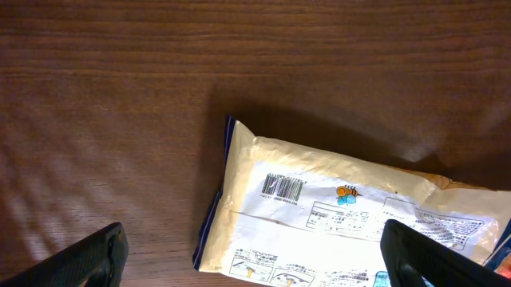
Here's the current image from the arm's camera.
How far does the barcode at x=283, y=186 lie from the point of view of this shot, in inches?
6.7in
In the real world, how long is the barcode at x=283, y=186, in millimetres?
25mm
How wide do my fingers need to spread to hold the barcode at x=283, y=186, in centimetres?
1.4cm
